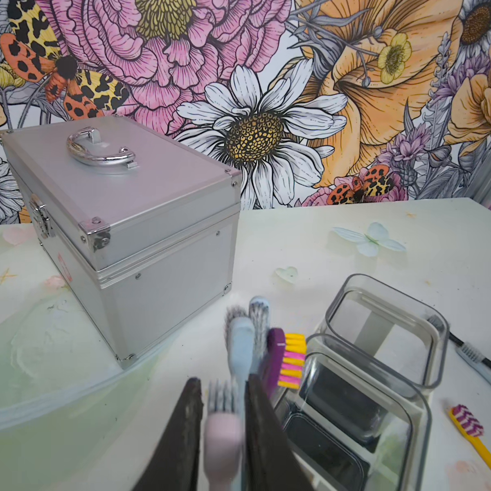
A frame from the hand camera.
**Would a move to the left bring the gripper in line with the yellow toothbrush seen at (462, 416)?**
nope

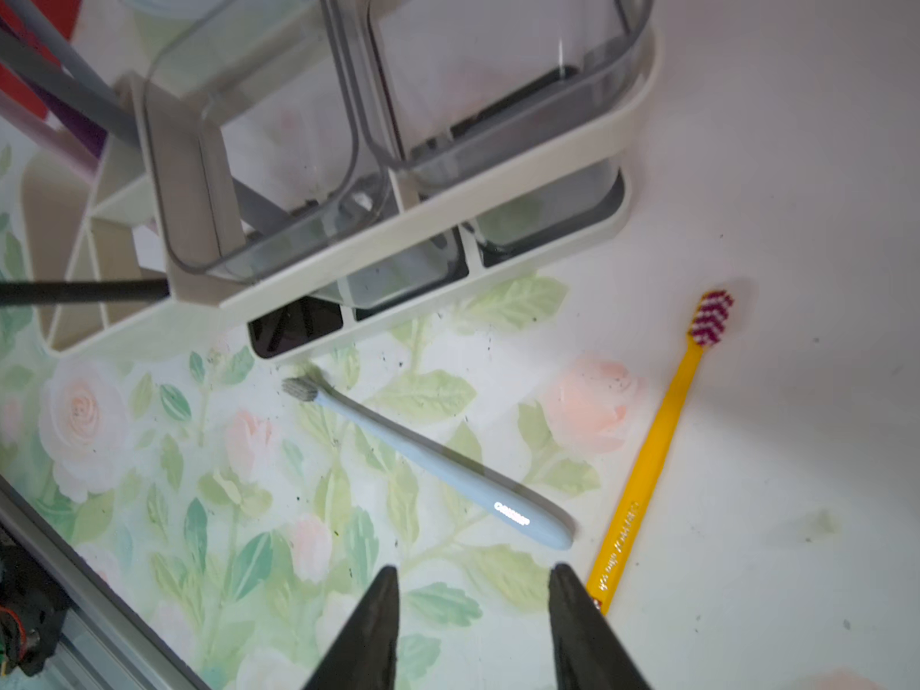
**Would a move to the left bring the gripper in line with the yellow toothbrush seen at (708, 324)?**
nope

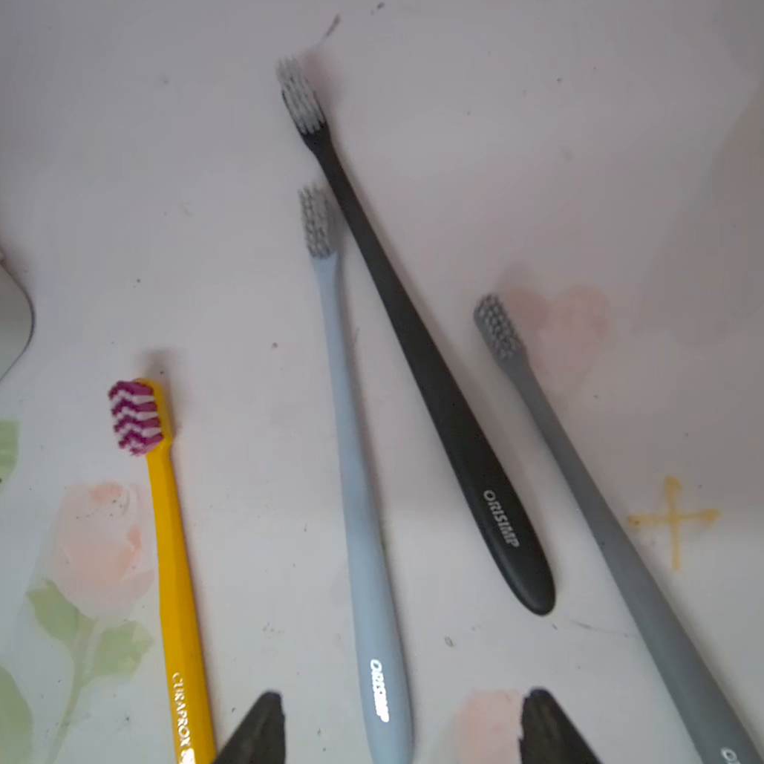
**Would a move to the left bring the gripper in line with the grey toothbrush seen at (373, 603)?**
yep

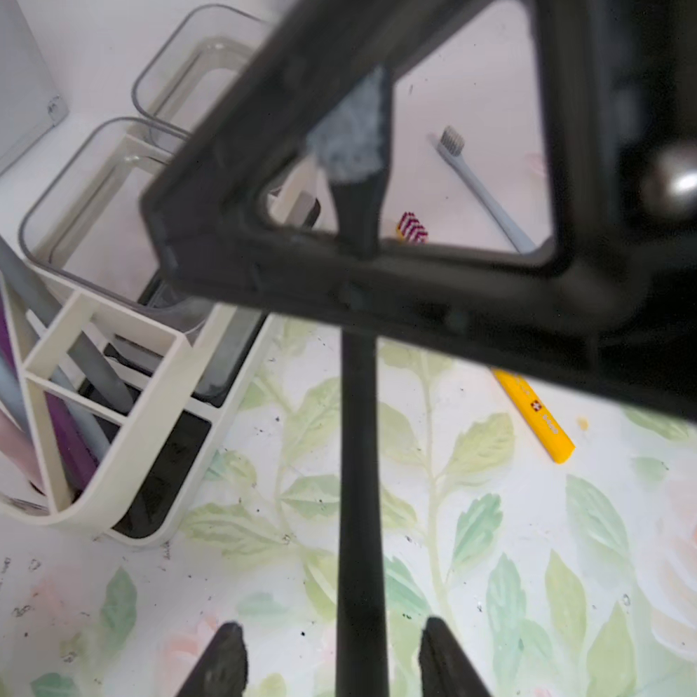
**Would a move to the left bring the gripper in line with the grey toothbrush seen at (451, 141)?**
nope

